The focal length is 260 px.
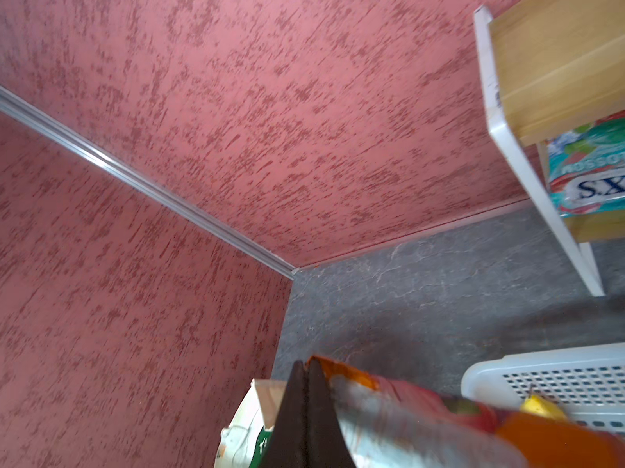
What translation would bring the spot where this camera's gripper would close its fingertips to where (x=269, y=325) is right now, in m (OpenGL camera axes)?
(-0.150, -0.256, -0.846)

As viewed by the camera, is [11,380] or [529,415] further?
[11,380]

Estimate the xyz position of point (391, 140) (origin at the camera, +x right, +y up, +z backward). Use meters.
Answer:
(0.146, 0.163, -0.491)

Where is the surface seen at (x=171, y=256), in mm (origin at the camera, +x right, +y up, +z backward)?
(-420, -63, -770)

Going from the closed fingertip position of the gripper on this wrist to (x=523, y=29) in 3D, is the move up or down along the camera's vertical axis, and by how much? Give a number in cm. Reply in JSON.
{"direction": "up", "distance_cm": 25.0}

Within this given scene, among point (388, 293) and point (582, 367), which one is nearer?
point (582, 367)

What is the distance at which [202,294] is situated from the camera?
80.8 cm

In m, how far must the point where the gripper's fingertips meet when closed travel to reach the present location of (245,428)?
0.412

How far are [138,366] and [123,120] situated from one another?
559mm

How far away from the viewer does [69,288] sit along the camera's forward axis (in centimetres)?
59.7

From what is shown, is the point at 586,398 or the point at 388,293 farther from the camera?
the point at 388,293

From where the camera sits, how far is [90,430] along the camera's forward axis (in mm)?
568

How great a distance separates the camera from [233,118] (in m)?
0.514

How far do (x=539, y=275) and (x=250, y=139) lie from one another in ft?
1.907

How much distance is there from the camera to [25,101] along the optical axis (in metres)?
0.589

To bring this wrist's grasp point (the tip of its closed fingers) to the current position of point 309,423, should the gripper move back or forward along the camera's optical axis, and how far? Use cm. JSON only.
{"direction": "back", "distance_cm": 2.8}

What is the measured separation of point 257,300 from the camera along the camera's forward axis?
93.2 cm

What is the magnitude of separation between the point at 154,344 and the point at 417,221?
746mm

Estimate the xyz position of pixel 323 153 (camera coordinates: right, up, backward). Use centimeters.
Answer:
(2.2, 15.8, -54.5)

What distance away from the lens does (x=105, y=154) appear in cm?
68.7

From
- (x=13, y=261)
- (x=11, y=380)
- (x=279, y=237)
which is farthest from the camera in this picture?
(x=279, y=237)

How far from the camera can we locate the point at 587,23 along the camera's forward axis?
0.231 m

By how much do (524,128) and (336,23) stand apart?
10.62 inches

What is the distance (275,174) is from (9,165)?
2.003 ft

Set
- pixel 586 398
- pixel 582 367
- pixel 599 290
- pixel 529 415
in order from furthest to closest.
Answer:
pixel 599 290, pixel 586 398, pixel 582 367, pixel 529 415

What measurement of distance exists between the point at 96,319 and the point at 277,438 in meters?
0.769

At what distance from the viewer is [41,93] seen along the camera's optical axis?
0.559 m
